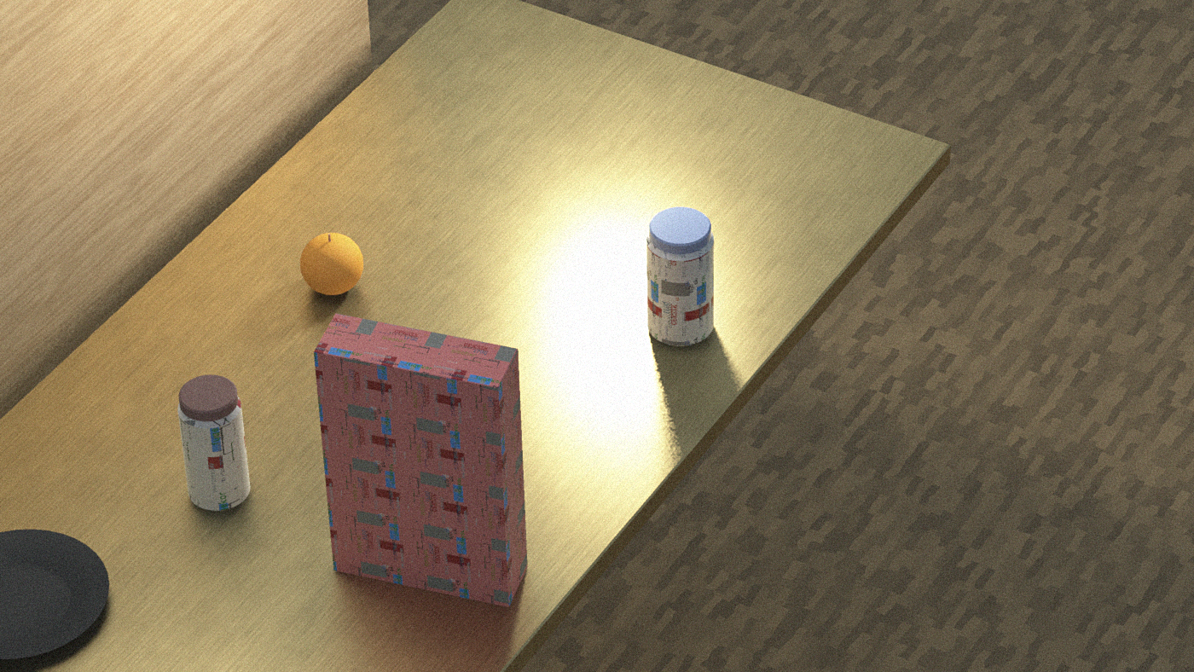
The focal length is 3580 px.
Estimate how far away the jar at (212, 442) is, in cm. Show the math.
Real size ≈ 14.8 cm
Opposite edges: (205, 375), (220, 510)
Size in pixels = √((220 − 205)² + (510 − 375)²) = 136 px
Depth = focal length × real size / size in pixels = 3580 × 14.8 / 136 = 389.6 cm
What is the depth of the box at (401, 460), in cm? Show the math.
Real size ≈ 20.0 cm
Opposite edges: (324, 464), (522, 455)
Size in pixels = √((522 − 324)² + (464 − 455)²) = 198 px
Depth = focal length × real size / size in pixels = 3580 × 20.0 / 198 = 361.6 cm
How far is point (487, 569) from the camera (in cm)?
358.7
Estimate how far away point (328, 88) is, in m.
4.571
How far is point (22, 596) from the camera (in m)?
3.633
